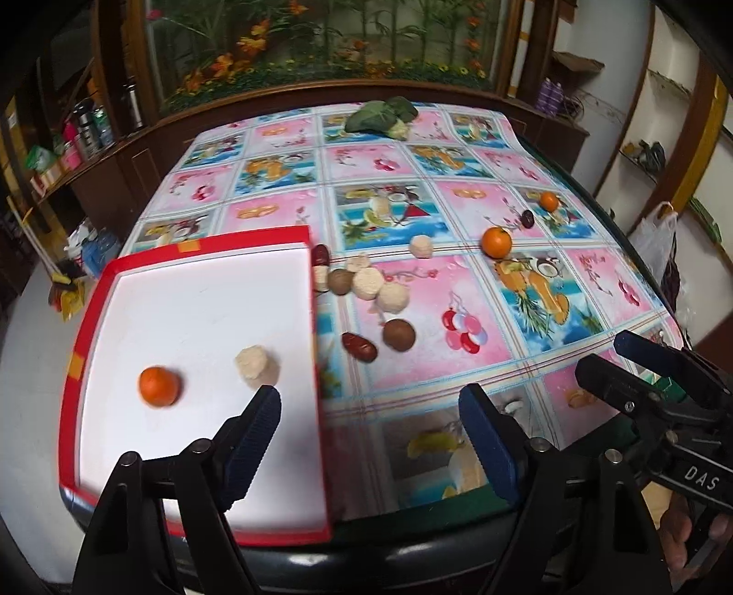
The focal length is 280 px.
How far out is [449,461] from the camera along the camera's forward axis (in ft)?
0.60

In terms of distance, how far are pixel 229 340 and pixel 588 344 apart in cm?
36.2

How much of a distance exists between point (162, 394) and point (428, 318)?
0.24m

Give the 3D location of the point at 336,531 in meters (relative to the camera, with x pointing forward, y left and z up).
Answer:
(0.149, 0.022, -0.148)

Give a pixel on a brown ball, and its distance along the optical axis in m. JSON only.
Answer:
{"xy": [400, 335], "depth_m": 0.226}

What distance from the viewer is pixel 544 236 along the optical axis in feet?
1.11

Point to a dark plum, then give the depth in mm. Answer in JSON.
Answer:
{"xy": [527, 219], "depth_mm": 341}

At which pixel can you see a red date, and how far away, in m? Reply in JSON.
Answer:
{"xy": [358, 346], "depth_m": 0.219}

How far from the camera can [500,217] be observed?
0.36 m

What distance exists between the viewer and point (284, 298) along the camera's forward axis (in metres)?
0.26

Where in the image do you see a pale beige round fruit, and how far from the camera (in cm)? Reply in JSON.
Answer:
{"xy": [254, 364], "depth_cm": 19.1}

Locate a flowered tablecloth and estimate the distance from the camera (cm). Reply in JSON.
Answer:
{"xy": [527, 294], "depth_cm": 27.5}

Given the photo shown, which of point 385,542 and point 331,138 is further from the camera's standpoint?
point 331,138

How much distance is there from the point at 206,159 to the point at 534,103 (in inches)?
66.67

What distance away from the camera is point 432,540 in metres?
0.14

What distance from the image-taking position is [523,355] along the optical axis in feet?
0.77

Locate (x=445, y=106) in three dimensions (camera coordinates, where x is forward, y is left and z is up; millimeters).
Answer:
(572, -194, 529)

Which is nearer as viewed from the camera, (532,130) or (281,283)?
(281,283)

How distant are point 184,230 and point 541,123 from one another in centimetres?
178.6

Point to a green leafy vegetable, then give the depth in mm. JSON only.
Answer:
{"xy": [382, 117], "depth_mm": 476}

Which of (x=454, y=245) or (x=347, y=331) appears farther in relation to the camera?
(x=454, y=245)

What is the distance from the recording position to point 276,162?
437 mm

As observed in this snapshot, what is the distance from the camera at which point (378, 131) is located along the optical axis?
0.51 m
